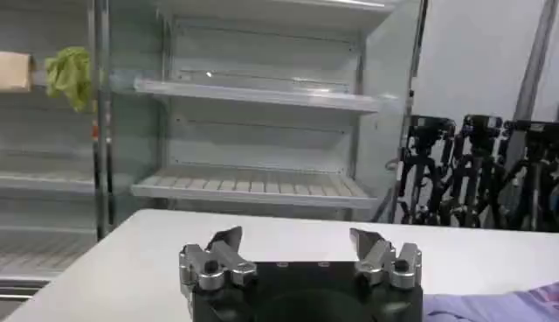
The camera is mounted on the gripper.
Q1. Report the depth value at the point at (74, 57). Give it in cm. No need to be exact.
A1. 93 cm

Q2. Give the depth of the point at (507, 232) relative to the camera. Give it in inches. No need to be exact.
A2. 28 in

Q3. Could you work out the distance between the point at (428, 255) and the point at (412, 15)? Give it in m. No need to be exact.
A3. 0.77 m

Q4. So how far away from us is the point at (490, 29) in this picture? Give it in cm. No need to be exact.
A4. 157 cm

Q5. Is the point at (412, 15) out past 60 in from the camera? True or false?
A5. False

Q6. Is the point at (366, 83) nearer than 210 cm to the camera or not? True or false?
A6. True

